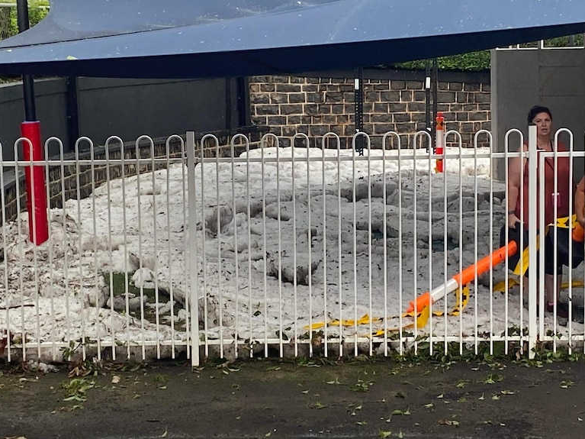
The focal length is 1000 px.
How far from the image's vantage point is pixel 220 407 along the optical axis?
5818mm

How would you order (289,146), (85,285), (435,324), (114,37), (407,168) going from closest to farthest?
(114,37), (435,324), (85,285), (407,168), (289,146)

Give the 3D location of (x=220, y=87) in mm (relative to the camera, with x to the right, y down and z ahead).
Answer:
(-1318, -2426, 18333)

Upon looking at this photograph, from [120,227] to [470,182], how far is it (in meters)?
5.57

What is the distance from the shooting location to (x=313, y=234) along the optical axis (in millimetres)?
10195

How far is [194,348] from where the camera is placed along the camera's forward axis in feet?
21.5

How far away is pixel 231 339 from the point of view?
672 centimetres

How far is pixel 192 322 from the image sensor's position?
21.4ft

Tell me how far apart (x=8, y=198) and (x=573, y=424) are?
6714 millimetres

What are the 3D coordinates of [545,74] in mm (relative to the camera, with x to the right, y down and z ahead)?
(3405, -1949, 13395)

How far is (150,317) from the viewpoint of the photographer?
7.81 m

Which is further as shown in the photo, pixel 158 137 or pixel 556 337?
pixel 158 137

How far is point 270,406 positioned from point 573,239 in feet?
8.30

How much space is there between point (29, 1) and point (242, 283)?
1003cm

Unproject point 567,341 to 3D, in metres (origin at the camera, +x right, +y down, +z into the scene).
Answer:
(1.83, 0.81, 6.63)

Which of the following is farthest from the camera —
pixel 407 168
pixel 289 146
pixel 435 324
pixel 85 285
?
pixel 289 146

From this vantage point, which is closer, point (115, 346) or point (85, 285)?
point (115, 346)

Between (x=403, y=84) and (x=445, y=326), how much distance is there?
13683 millimetres

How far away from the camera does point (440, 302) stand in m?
7.56

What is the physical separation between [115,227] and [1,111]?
71.7 inches

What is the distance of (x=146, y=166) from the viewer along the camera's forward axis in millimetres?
15883

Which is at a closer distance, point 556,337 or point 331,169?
point 556,337

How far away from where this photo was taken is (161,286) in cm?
831
